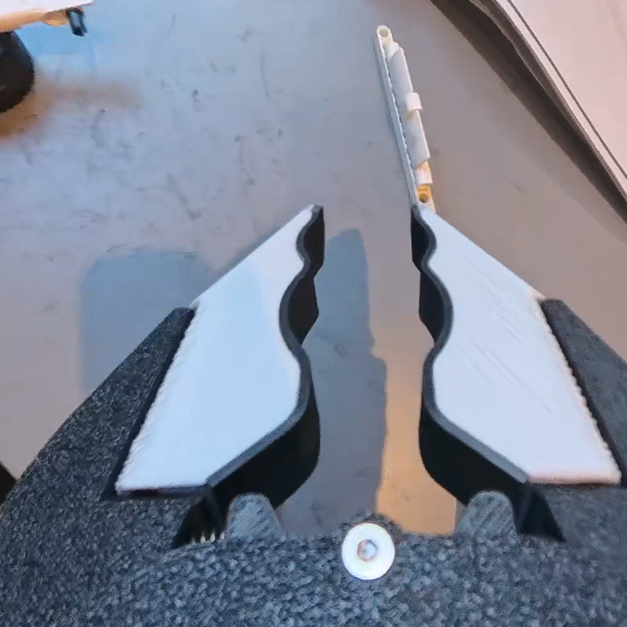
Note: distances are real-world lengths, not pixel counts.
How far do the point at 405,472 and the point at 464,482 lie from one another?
126 mm

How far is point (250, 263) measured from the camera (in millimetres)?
110

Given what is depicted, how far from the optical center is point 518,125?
218 mm

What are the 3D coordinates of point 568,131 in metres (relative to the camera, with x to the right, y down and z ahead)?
(0.137, -0.098, 0.220)

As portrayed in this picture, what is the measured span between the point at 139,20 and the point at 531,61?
18.9 centimetres

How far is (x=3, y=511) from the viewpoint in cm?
6.8

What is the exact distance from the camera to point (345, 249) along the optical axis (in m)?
0.20

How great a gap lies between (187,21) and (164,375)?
7.72 inches

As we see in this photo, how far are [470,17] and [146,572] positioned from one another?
0.894ft

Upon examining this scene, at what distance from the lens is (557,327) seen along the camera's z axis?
0.09 m

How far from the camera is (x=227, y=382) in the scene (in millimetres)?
82

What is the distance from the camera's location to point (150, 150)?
0.657ft

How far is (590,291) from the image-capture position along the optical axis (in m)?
0.21

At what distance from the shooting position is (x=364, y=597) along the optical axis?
52 mm

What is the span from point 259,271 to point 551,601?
0.08m

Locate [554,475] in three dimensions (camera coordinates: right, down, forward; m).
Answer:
(0.034, 0.022, 0.063)

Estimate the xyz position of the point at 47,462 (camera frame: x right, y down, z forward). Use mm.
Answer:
(-37, 20, 73)
